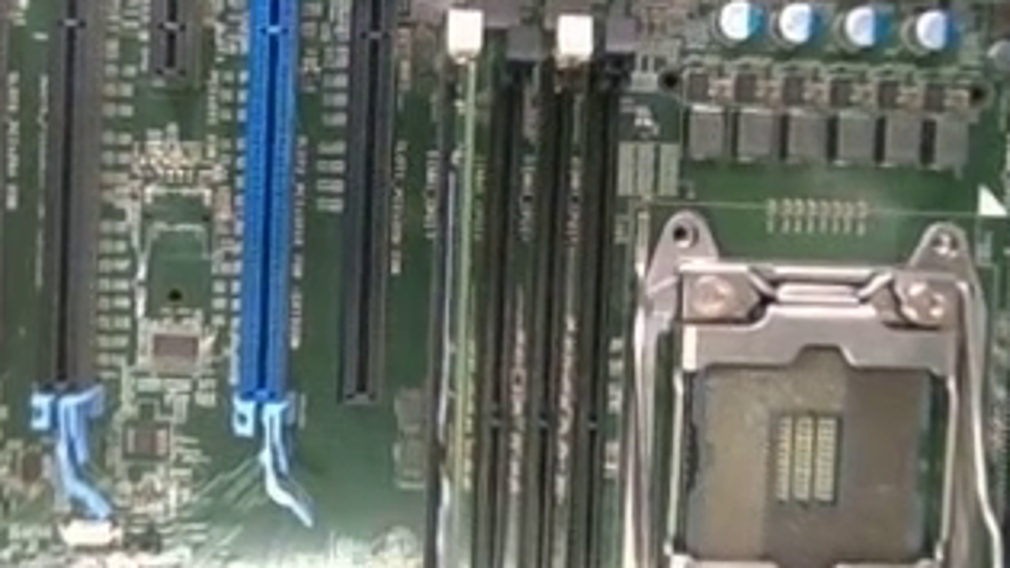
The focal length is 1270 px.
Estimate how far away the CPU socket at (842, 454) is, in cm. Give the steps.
Actual size ≈ 7.8 cm
Edge pixels: (626, 451), (985, 456)
Apparent size = √((985 − 626)² + (456 − 451)²) = 359 px
Depth = focal length × actual size ÷ apparent size = 1270 × 7.8 ÷ 359 = 27.6 cm
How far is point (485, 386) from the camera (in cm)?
26.8
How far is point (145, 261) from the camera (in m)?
0.267
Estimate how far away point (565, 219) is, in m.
0.267
